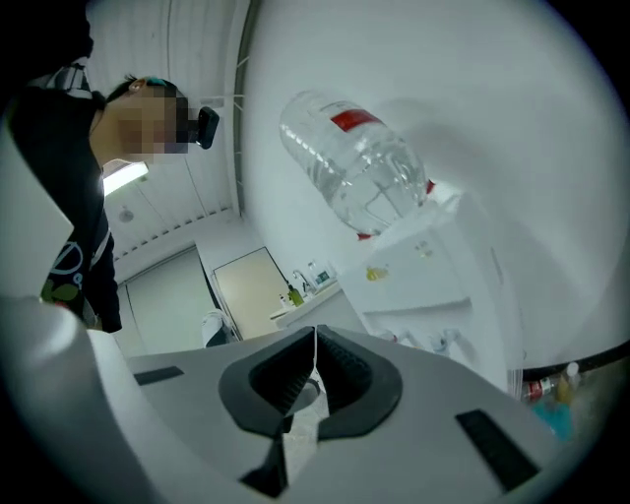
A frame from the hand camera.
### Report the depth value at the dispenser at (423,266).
0.17m.

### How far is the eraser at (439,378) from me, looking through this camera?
I can't find the eraser in this picture.

